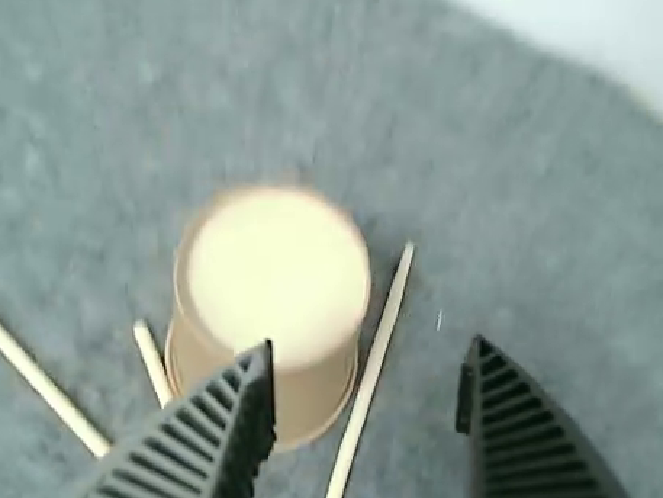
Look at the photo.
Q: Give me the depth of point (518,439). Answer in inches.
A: Roughly 3.8 in.
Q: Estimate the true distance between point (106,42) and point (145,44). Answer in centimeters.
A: Roughly 1.6 cm.
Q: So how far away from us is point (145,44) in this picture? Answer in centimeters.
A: Roughly 29.2 cm.
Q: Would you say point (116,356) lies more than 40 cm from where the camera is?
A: No.
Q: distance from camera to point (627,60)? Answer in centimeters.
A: Roughly 30.6 cm.
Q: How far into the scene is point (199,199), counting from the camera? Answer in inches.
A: Roughly 10.6 in.
